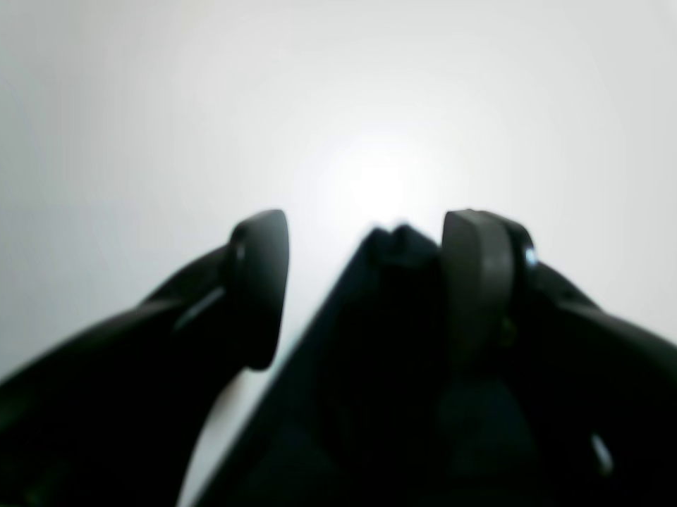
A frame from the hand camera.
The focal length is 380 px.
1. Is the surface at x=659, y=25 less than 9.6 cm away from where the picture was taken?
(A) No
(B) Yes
A
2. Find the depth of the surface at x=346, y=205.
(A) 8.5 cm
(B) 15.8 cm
B
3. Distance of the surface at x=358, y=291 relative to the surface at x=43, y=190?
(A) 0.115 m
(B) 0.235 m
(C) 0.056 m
A
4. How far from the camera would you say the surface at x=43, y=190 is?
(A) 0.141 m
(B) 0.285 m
A
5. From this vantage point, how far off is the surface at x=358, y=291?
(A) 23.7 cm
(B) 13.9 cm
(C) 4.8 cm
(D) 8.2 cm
B
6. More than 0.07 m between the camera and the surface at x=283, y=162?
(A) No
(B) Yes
B
